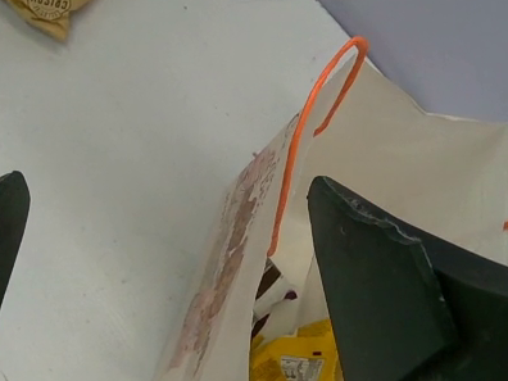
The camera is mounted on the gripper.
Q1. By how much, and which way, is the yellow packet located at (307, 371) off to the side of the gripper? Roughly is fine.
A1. 10 centimetres right to line up with the yellow packet located at (307, 371).

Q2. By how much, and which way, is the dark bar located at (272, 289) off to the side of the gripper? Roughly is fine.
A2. 8 centimetres right to line up with the dark bar located at (272, 289).

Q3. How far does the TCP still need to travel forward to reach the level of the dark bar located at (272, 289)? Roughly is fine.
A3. I'd say 10 centimetres.

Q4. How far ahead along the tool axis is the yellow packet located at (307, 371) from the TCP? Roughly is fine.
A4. Still 2 centimetres.

